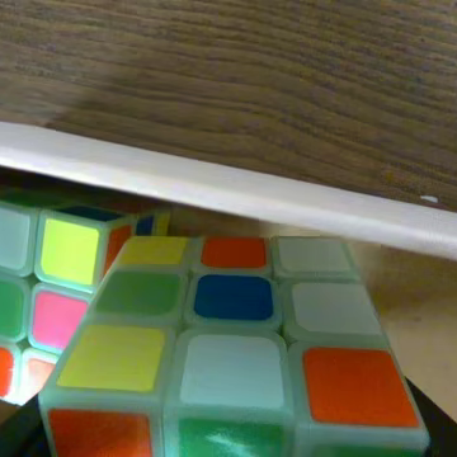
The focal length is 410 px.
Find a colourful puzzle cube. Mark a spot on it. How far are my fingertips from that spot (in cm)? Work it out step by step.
Where the fingertips would meet: at (213, 378), depth ≈ 9.5 cm
Colourful puzzle cube: at (100, 394), depth ≈ 6.2 cm
Forward = object depth - fingertip depth = 6.2 - 9.5 = -3.3 cm
Right of the fingertips ≈ -1.7 cm
Down from the fingertips ≈ -0.9 cm
Distance = √(forward² + right² + down²) = √((-3.3)² + (-1.7)² + (-0.9)²) = 3.8 cm
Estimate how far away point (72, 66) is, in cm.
15.6
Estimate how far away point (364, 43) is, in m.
0.136
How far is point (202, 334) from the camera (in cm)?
7.3
